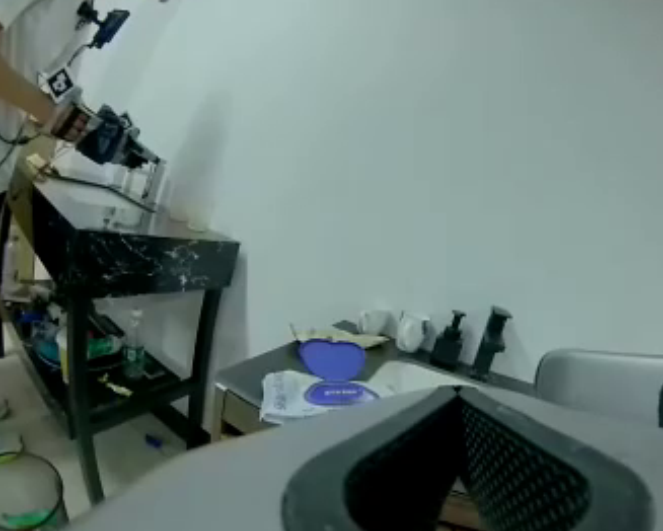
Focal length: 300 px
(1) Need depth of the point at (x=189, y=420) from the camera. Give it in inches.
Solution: roughly 45.3 in
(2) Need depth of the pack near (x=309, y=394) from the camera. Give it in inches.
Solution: roughly 17.0 in
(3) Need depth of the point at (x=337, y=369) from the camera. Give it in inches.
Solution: roughly 19.9 in
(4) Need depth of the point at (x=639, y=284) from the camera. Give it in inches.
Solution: roughly 19.9 in
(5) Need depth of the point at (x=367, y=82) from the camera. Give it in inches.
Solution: roughly 33.4 in
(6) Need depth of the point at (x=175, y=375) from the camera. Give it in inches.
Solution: roughly 41.7 in
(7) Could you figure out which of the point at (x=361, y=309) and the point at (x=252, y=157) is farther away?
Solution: the point at (x=252, y=157)
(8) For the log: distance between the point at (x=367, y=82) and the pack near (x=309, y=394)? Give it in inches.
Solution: roughly 33.5 in
